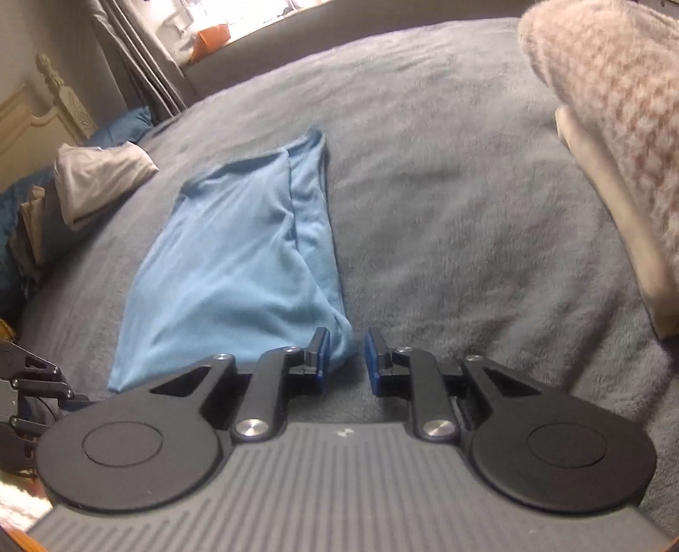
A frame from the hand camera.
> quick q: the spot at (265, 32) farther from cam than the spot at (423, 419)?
yep
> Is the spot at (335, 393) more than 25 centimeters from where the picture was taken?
nope
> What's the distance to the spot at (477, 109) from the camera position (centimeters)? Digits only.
31.4
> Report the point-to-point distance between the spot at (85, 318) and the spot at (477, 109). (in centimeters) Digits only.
58.3
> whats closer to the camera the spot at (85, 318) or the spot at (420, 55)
spot at (85, 318)
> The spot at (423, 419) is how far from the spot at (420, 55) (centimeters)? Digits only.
62.0
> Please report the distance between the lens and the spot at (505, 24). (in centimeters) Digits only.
54.2
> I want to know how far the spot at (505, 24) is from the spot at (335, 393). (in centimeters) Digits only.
86.2
